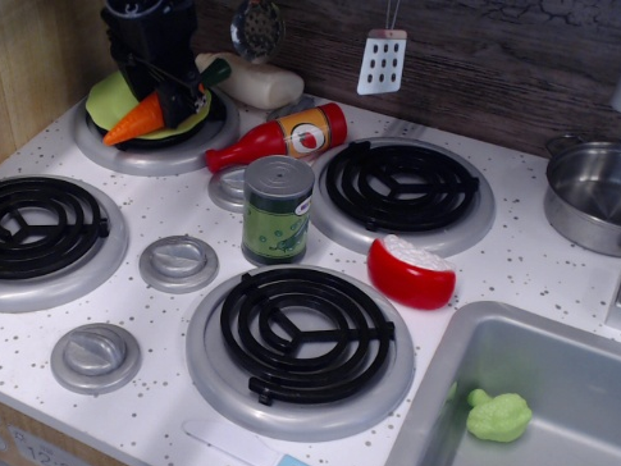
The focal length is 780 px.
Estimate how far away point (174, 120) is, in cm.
57.7
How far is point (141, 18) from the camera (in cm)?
50.0
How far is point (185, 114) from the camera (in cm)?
59.0
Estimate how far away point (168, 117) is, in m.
0.578
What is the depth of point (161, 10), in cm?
50.6
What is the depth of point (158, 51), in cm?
53.8
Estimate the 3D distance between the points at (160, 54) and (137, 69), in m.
0.054
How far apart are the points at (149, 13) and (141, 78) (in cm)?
10.1
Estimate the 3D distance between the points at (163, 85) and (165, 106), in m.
0.016
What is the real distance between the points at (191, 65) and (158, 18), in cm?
3.9
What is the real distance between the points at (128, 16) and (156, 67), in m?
0.046
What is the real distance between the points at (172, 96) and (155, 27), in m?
0.049
